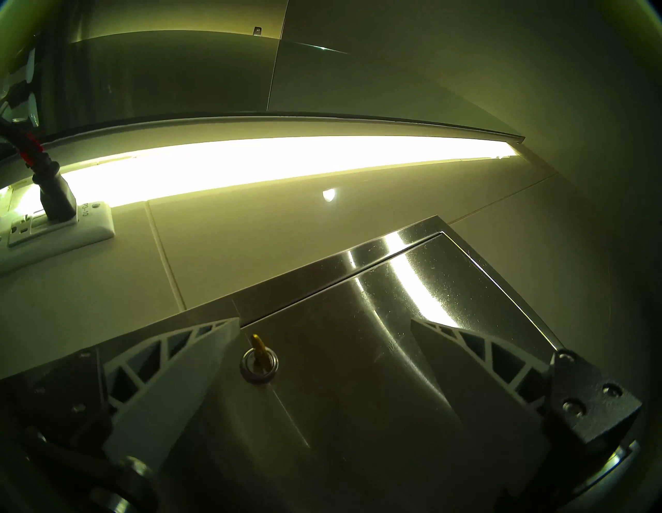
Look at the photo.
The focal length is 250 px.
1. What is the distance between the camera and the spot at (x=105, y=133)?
170 mm
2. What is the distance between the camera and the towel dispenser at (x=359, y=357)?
166 mm
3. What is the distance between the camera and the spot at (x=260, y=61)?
417 mm
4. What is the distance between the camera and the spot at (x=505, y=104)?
1109 mm
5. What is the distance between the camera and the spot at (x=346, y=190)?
307 mm
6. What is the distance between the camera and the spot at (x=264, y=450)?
116 mm
